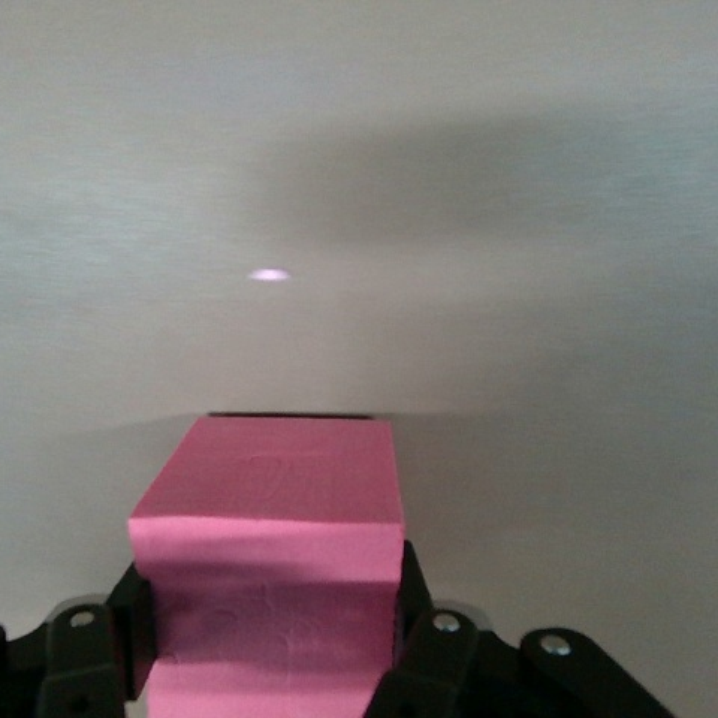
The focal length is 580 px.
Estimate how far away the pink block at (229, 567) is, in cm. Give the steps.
Real size ≈ 5.8 cm
Edges: (138, 567), (400, 567)
Size in pixels = 400 - 138 = 262 px
Distance from the camera = focal length * real size / size in pixels = 580 * 5.8 / 262 = 12.8 cm
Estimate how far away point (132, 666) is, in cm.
12.2
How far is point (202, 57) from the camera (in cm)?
15.9
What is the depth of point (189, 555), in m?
0.13
